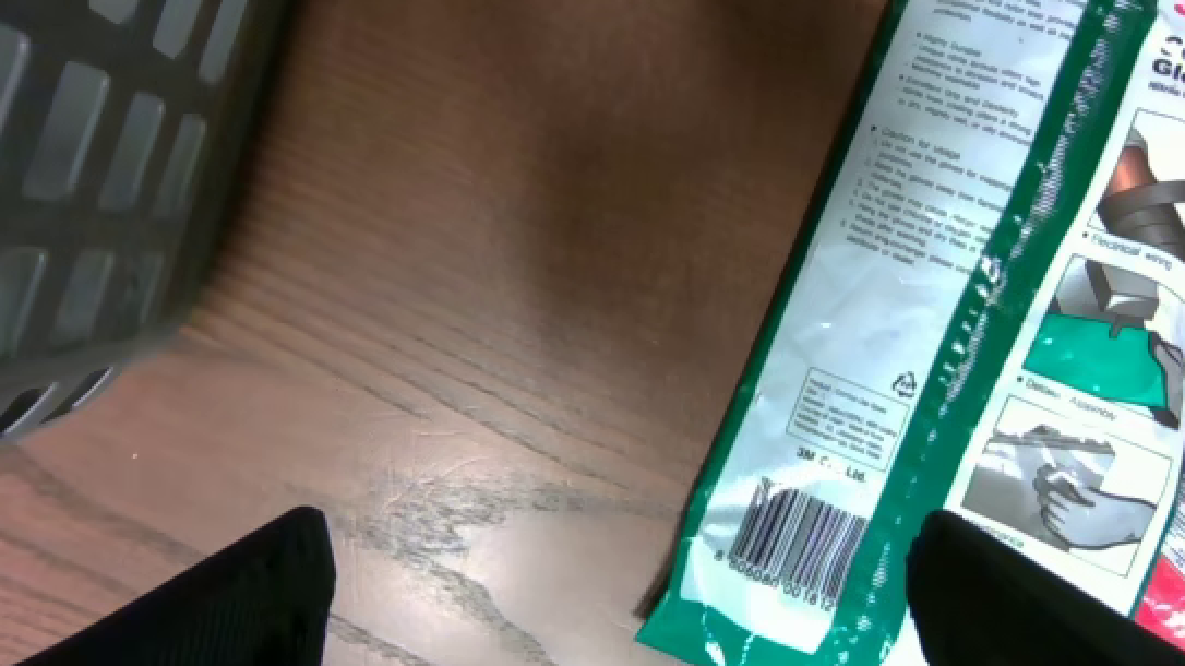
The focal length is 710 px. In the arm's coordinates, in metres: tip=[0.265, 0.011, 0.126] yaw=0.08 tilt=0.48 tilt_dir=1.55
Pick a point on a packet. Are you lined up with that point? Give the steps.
Packet: at (1063, 164)
Going straight down, the gripper lands at: (589, 409)
Error right in the picture: about 0.143 m
Error up in the picture: about 0.079 m
Picture right, in the arm's axes = (cos(yaw), sin(yaw)) = (cos(0.08), sin(0.08)) = (0.997, 0.080)
Picture up, in the arm's axes = (-sin(yaw), cos(yaw)) = (-0.080, 0.997)
Move = error right * picture right + error up * picture up = 0.143 * (0.997, 0.080) + 0.079 * (-0.080, 0.997) = (0.136, 0.090) m
Goal = tip + move = (0.265, 0.011) + (0.136, 0.090) = (0.401, 0.101) m
Distance to move = sqrt(0.136^2 + 0.090^2) = 0.163 m
Lined up (within 0.02 m)? 0.163 >= 0.02, so no
